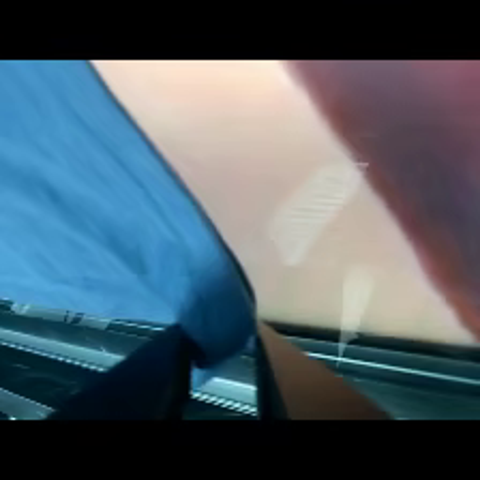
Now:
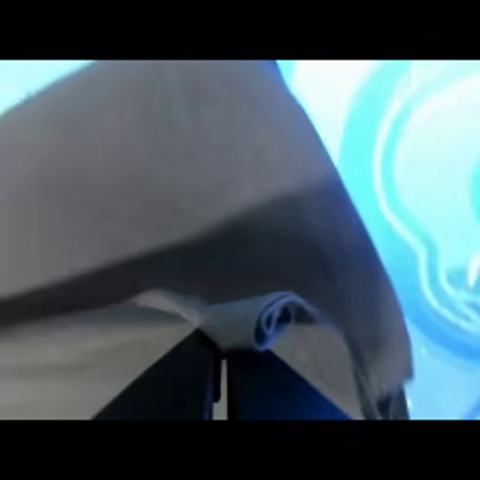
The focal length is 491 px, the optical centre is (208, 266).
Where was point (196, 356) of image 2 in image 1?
on the gripper
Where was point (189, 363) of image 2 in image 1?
on the gripper
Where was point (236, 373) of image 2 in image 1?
on the gripper
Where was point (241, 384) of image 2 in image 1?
on the gripper
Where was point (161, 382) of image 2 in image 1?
on the gripper
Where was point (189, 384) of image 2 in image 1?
on the gripper
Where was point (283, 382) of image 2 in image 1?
on the gripper
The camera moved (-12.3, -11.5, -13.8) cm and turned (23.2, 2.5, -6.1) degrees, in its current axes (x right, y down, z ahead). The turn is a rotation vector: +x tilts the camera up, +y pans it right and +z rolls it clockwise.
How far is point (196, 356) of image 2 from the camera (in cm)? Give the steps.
In image 1: it moves with the camera, so can't triangulate
Depth by eye ≈ 13.2 cm
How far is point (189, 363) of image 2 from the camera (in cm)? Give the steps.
In image 1: it moves with the camera, so can't triangulate
Depth by eye ≈ 12.7 cm
